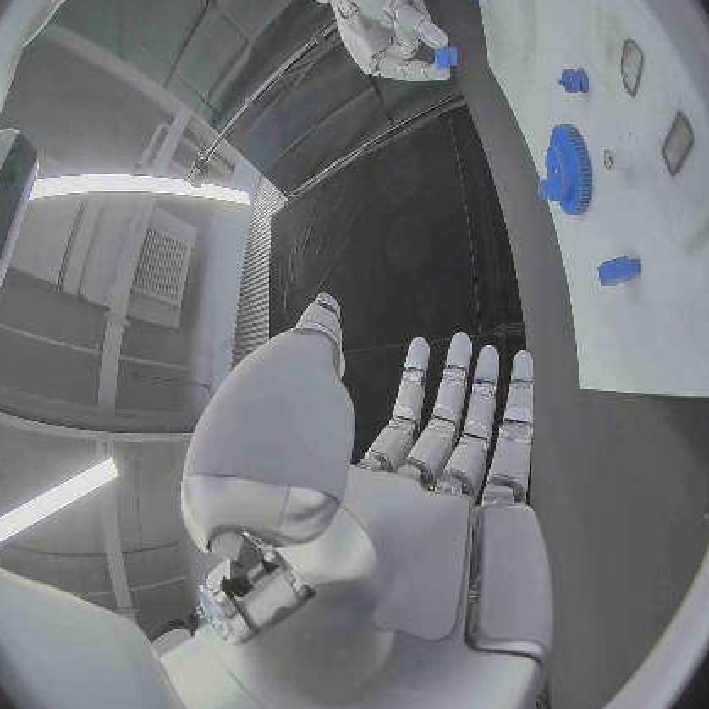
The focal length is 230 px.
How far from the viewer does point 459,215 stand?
64.7 cm

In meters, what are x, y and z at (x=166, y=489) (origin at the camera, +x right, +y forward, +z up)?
(-1.890, 1.738, -1.138)

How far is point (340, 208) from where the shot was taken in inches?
39.65

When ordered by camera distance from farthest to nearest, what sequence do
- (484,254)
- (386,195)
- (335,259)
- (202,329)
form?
(202,329) → (335,259) → (386,195) → (484,254)

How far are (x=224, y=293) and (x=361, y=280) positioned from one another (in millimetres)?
1651

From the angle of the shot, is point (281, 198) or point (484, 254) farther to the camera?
point (281, 198)

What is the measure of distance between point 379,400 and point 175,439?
192.0 cm

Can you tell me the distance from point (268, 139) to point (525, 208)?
1.291 m

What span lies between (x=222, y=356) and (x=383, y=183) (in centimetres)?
189.6

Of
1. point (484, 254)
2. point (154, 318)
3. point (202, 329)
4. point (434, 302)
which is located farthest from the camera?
point (202, 329)

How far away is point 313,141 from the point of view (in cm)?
103.0

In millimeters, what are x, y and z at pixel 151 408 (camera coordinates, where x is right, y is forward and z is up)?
(-1881, 1634, -435)

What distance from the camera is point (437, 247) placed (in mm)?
704

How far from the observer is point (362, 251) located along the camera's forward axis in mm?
916

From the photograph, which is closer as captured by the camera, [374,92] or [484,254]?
[484,254]

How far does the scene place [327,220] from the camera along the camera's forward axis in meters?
1.063

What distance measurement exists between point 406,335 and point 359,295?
259 millimetres

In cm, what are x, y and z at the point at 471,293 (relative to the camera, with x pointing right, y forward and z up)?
(34.9, 62.8, 14.3)

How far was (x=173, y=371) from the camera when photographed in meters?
1.819

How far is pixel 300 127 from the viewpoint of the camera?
961mm

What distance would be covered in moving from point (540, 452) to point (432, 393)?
416 mm

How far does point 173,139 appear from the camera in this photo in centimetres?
144.1
